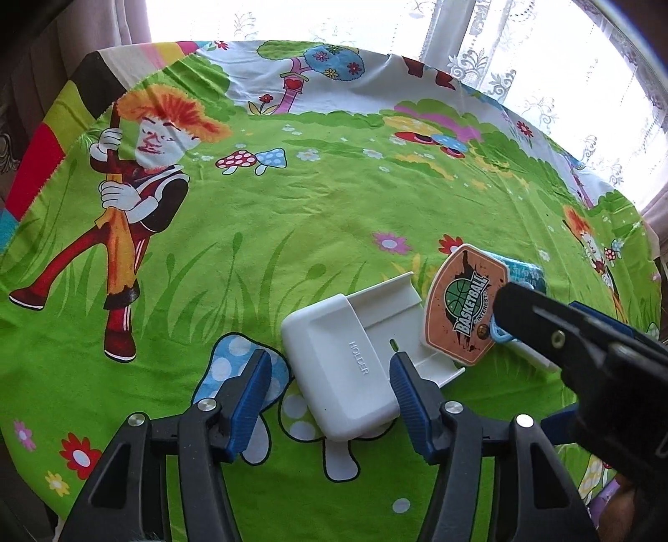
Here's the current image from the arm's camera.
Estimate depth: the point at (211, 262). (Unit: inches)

5.8 inches

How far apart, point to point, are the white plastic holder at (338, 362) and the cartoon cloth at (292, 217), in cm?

10.7 centimeters

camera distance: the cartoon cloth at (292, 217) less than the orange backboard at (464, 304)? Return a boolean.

False

